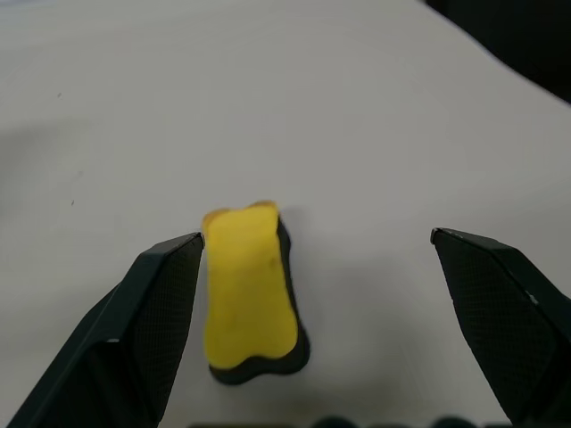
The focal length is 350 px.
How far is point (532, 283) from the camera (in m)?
0.068
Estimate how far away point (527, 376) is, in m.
0.066
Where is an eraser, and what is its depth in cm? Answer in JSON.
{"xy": [250, 290], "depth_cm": 13.3}
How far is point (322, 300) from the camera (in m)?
0.150
